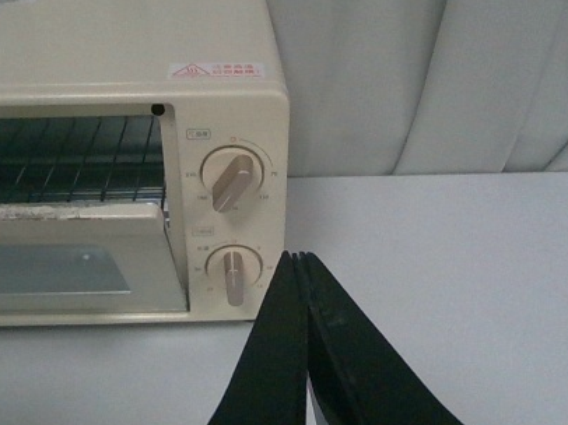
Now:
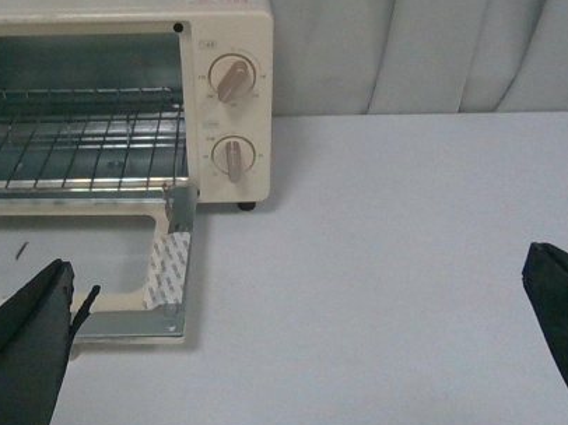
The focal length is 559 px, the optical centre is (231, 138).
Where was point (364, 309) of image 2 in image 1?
hidden
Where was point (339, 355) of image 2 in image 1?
hidden
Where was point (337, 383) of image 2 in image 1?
out of view
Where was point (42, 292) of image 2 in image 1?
on the gripper
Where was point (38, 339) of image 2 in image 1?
on the gripper
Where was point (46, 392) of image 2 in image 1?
on the gripper
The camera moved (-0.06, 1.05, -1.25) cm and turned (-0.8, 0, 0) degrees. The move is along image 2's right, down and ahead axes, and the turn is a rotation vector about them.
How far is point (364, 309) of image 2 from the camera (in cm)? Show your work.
Same point in image 1: hidden, so can't triangulate
Depth ≈ 43.3 cm
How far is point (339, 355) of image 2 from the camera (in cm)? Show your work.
Same point in image 1: hidden, so can't triangulate
Depth ≈ 39.5 cm
